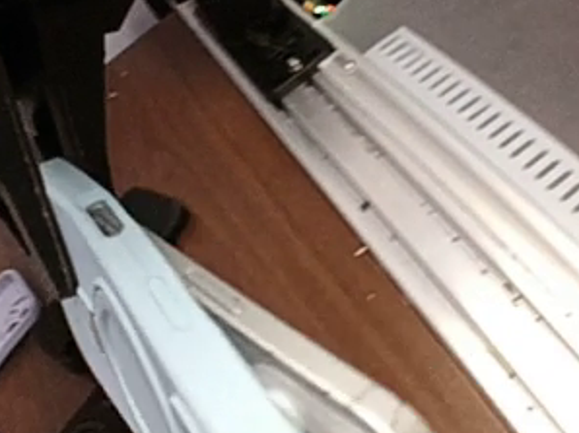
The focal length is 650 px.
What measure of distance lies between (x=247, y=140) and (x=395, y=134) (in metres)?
0.125

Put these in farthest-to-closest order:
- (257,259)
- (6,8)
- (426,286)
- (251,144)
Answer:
1. (251,144)
2. (257,259)
3. (426,286)
4. (6,8)

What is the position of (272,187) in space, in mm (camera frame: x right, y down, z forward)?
(-12, -21, 461)

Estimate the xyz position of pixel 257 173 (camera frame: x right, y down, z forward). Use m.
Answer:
(-0.023, -0.031, 0.477)

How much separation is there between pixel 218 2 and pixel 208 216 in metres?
0.185

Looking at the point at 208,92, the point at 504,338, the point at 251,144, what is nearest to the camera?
the point at 504,338

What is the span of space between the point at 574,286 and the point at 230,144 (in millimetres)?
288

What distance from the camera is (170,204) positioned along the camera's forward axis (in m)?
0.490

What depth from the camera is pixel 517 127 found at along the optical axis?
1.278 feet

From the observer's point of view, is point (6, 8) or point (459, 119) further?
point (459, 119)

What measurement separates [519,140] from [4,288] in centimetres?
43.7

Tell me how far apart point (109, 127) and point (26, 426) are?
29.4 centimetres

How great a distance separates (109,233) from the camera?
141mm

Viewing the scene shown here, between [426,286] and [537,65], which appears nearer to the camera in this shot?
[426,286]

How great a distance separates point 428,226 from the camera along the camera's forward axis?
38.3 centimetres

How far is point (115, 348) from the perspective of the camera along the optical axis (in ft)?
0.520

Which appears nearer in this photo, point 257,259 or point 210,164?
point 257,259

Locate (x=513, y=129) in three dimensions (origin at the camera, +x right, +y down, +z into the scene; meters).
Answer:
(0.140, -0.054, 0.389)

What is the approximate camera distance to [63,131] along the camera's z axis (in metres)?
0.174

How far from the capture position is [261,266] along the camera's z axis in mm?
427

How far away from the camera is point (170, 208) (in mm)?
486

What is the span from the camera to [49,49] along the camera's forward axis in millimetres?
168

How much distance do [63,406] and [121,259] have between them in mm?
356
